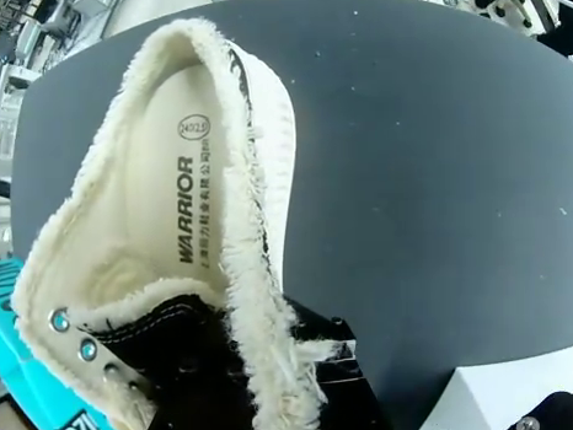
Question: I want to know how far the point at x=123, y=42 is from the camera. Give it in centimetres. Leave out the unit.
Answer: 23.9

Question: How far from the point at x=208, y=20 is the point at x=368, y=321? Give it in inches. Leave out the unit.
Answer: 13.4

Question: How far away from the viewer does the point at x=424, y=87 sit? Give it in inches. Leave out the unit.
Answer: 7.2

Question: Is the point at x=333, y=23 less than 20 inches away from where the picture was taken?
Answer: Yes.

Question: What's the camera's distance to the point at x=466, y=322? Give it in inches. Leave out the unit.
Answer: 7.5

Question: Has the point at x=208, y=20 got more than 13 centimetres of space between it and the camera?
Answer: Yes.

